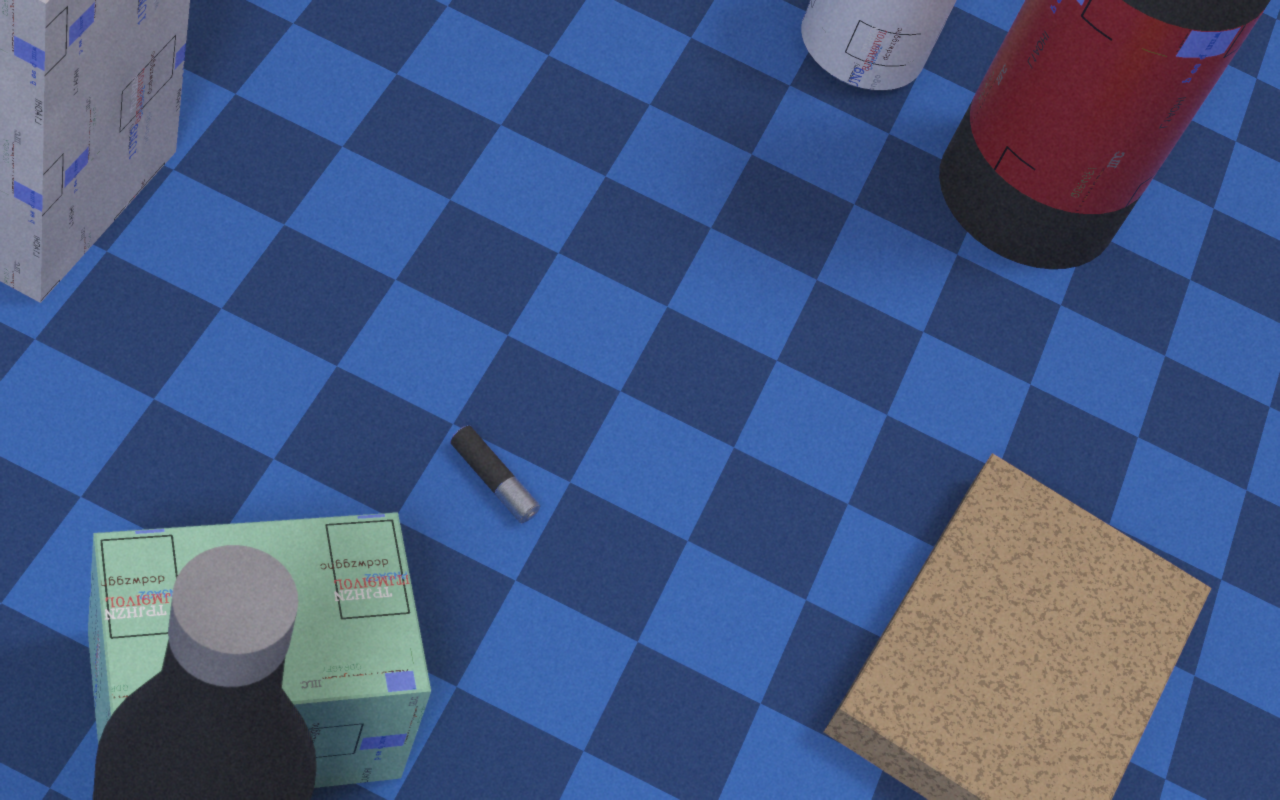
the battery near x=495, y=474 distance from lens (millimetres)	811
depth reading for the box near x=1021, y=652 (millimetres)	809
nearer item, point x=141, y=405 vs point x=1262, y=415	point x=141, y=405
